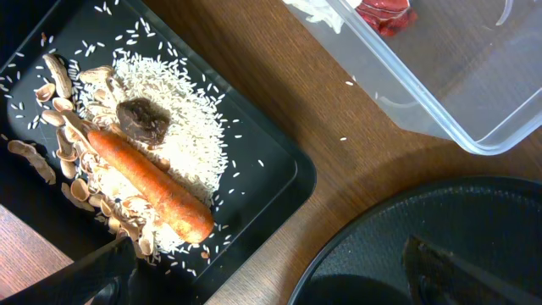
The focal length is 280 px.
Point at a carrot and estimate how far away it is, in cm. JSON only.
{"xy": [149, 183], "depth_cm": 22.4}
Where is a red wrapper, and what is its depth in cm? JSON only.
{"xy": [385, 13], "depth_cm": 22.4}
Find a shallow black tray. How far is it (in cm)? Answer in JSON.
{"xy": [279, 161], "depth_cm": 25.0}
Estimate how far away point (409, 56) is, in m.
0.244
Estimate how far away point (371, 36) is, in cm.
14.7
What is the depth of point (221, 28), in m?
0.236
